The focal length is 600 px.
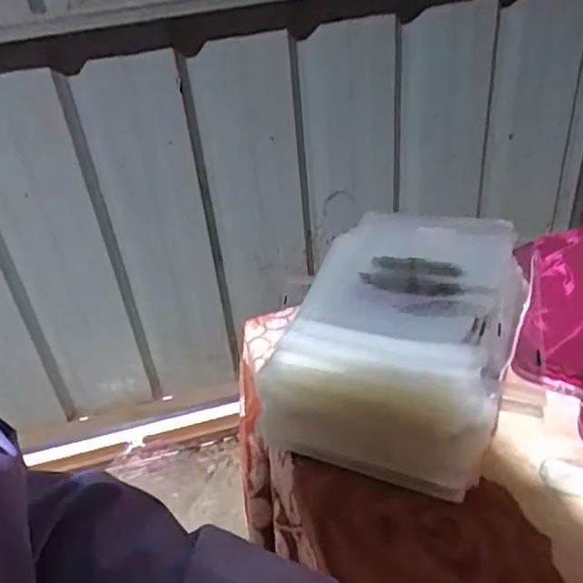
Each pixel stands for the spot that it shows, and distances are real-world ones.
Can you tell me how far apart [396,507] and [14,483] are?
8.17 inches

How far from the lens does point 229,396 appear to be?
151.1 centimetres

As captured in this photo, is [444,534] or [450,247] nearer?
[444,534]

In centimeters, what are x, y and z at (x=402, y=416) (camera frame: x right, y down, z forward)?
(7.0, 7.8, 37.4)

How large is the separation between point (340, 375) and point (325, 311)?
67 mm

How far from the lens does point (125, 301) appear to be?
4.066 feet

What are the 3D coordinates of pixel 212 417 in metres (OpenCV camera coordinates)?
(-0.203, 0.322, 1.525)

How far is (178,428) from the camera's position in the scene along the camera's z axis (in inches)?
59.73

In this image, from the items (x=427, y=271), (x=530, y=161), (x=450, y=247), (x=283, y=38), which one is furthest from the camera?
(x=530, y=161)

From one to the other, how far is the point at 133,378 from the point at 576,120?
1.334m

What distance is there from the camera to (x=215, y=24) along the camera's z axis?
1074mm

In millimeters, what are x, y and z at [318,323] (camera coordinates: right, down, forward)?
(20, 24, 434)

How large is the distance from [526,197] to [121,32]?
122.6 centimetres

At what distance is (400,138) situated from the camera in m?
1.739

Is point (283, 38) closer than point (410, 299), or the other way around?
point (410, 299)

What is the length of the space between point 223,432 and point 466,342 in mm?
1234

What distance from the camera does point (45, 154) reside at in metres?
0.886

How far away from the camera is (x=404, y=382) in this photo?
382 millimetres

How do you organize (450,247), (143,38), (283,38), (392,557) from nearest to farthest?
(392,557)
(450,247)
(143,38)
(283,38)

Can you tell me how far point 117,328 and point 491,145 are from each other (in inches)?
44.33

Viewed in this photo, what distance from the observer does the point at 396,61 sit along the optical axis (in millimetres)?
1510

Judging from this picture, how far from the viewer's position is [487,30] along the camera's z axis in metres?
1.448

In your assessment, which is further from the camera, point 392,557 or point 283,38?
point 283,38
